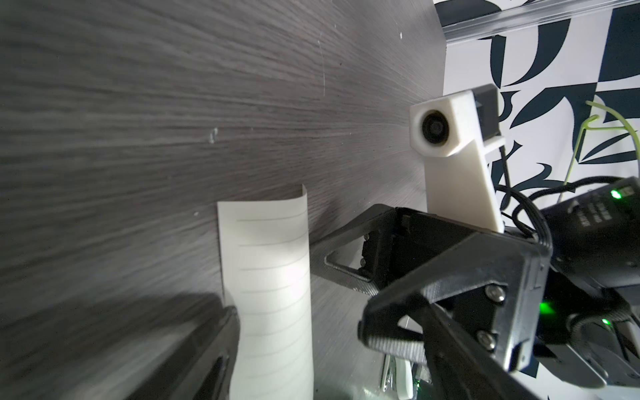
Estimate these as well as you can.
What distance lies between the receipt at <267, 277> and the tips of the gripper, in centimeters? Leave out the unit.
3.1
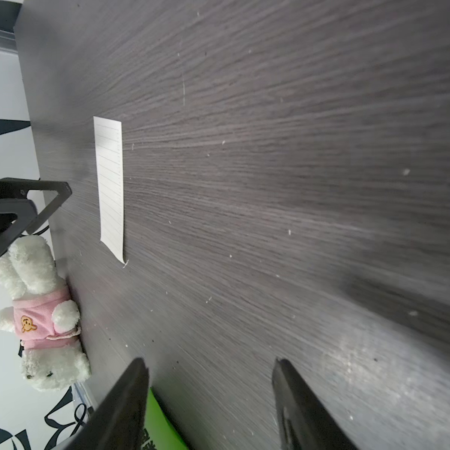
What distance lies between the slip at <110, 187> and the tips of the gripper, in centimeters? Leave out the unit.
23.6
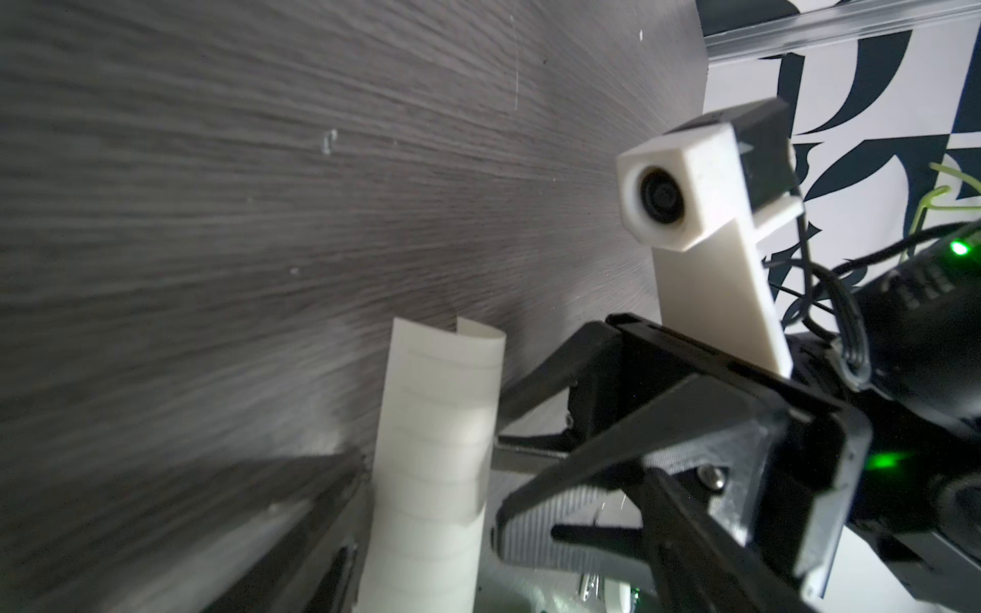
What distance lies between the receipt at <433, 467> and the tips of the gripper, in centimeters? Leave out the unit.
1.9
